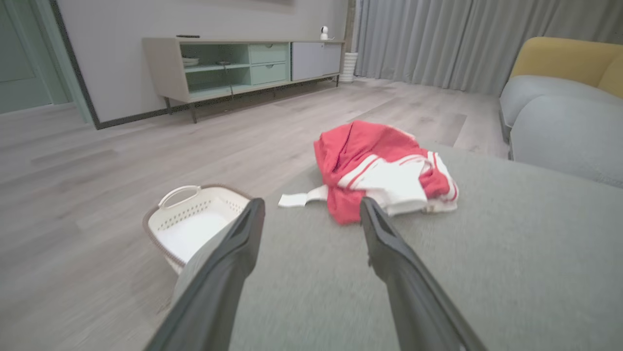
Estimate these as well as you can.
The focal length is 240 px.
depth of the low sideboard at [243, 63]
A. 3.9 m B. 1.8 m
B.
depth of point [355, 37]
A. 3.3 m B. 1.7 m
A.
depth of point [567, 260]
0.2 m.
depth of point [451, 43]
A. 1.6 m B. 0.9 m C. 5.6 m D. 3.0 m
D.
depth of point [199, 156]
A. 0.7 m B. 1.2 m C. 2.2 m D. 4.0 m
B.
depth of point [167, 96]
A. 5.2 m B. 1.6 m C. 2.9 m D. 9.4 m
B.
